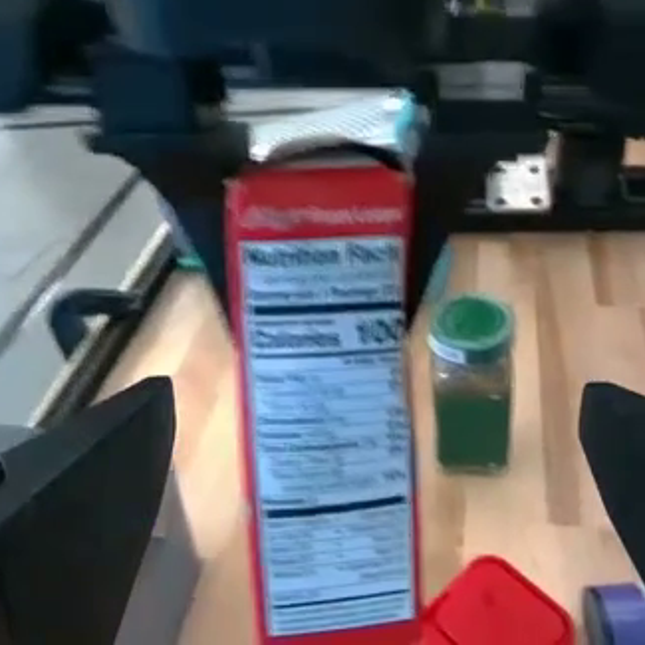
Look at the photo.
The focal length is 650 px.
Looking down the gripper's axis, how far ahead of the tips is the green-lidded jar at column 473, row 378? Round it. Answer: approx. 8 inches
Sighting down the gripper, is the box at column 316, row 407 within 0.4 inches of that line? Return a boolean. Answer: false
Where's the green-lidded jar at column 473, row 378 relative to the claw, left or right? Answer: right
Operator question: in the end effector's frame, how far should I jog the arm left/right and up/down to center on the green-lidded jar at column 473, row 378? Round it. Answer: right 3 inches / down 4 inches
